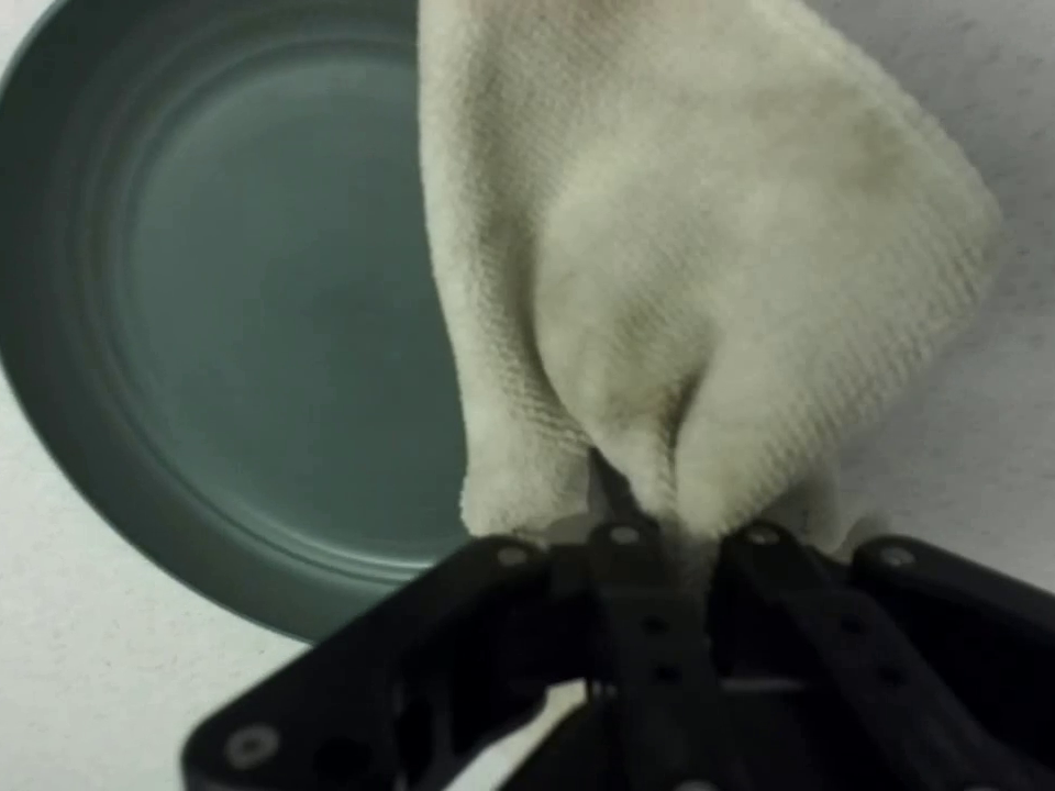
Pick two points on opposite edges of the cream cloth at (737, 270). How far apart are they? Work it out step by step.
True span ≈ 9.8 cm
Edge pixels: (433, 270), (986, 270)
Span in the image = 986 − 433 = 553 px
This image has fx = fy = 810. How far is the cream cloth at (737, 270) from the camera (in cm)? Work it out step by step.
Distance = focal length × true span ÷ span in the image = 810 × 9.8 ÷ 553 = 14.4 cm
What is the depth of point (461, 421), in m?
0.293
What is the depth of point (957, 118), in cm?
22.1
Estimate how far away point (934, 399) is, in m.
0.261
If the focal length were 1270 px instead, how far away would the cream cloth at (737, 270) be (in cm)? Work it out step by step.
Distance = focal length × true span ÷ span in the image = 1270 × 9.8 ÷ 553 = 22.5 cm
